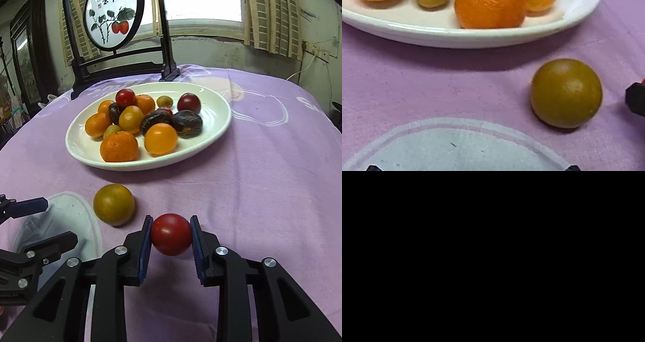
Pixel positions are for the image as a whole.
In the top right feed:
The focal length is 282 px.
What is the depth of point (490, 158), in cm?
13.8
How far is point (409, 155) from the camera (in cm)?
13.3
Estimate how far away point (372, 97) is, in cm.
14.9
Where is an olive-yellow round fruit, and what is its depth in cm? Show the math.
Pixel: (565, 93)
Endpoints: (556, 128), (575, 59)
Span in the image = √((575 − 556)² + (128 − 59)²) = 72 px
Physical span ≈ 3.6 cm
Depth = focal length × physical span ÷ span in the image = 282 × 3.6 ÷ 72 = 14.1 cm
